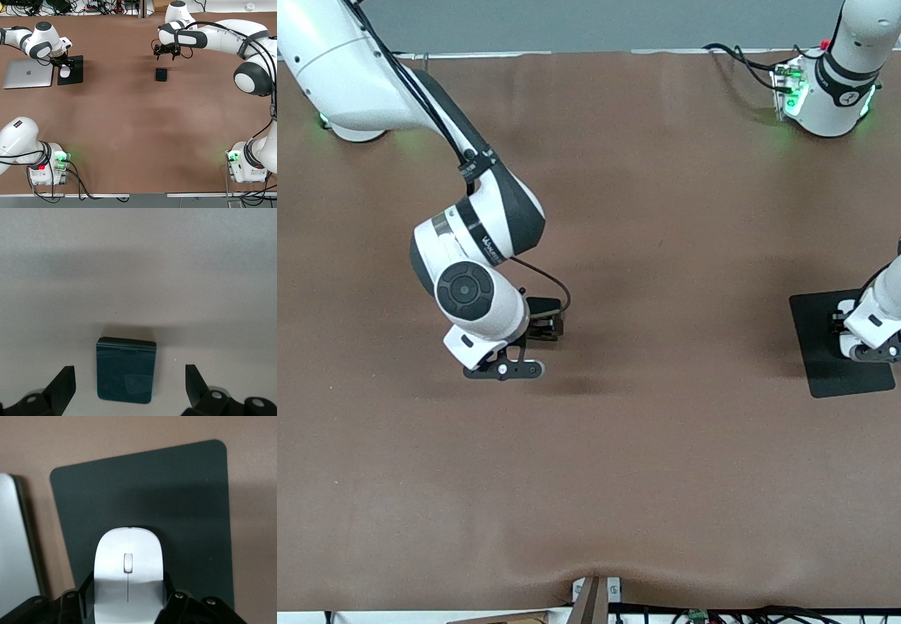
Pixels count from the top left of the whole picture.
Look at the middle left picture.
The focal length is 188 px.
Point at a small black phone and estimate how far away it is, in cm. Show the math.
Position in the image: (126, 369)
Edges: (96, 367), (153, 373)
Apparent size = sqrt((153 - 96)^2 + (373 - 367)^2) = 57 px
True size: about 6.8 cm
Distance = focal length * true size / apparent size = 188 * 6.8 / 57 = 22.4 cm
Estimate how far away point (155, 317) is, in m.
0.23
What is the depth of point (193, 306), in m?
0.22
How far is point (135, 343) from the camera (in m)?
0.22
